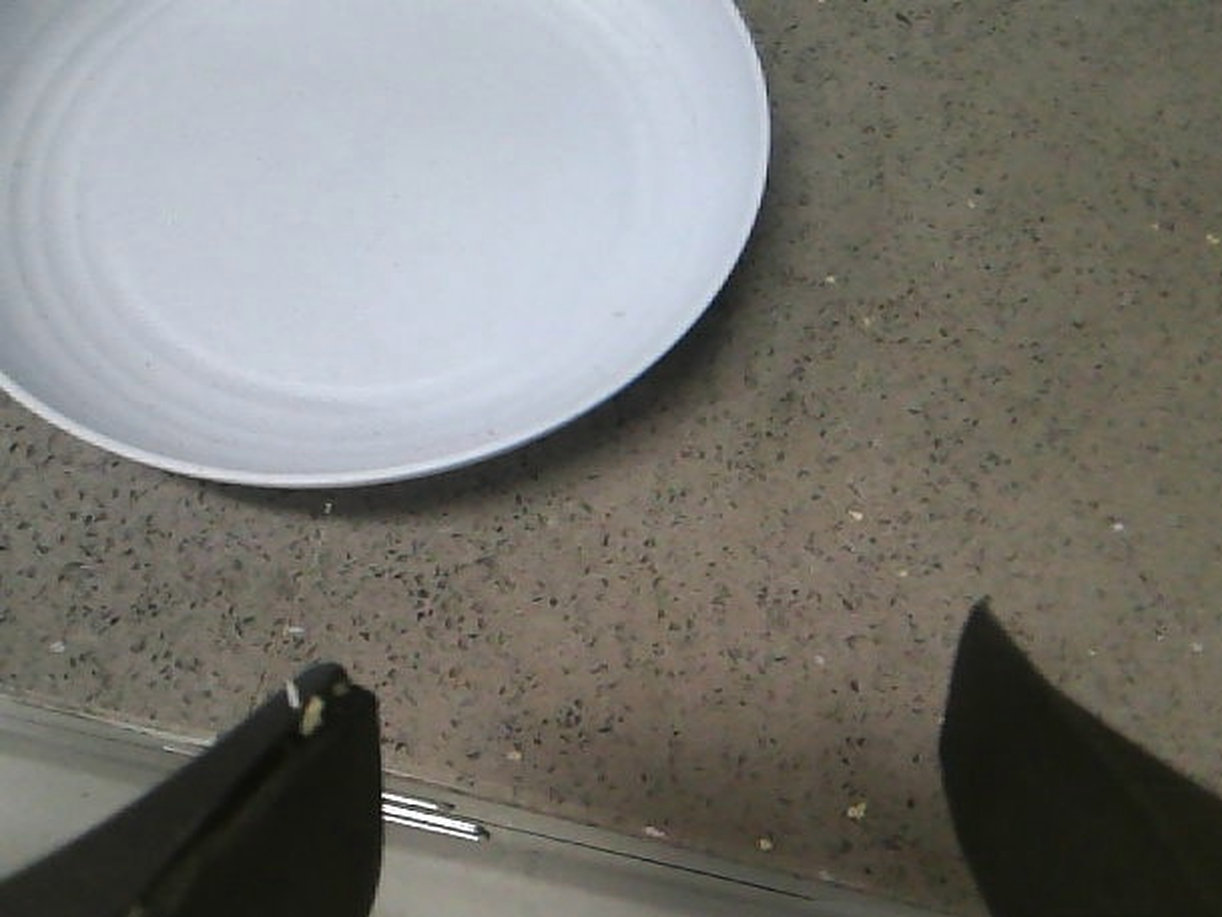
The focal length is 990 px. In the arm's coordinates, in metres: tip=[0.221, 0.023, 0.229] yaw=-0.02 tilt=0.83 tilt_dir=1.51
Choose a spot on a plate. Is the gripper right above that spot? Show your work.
Plate: at (328, 241)
Where the gripper would land: (635, 843)
Gap right in the picture ~ -0.086 m
Gap up in the picture ~ 0.160 m
Picture right, in the arm's axes = (cos(yaw), sin(yaw)) = (cos(-0.02), sin(-0.02)) = (1.000, -0.020)
Picture up, in the arm's axes = (-sin(yaw), cos(yaw)) = (0.020, 1.000)
Move = gap right * picture right + gap up * picture up = -0.086 * (1.000, -0.020) + 0.160 * (0.020, 1.000) = (-0.083, 0.162) m
Goal = tip + move = (0.221, 0.023) + (-0.083, 0.162) = (0.138, 0.185) m
Length of the move = sqrt((-0.083)**2 + 0.162**2) = 0.182 m
Lined up (within 0.02 m)? 0.182 >= 0.02, so no
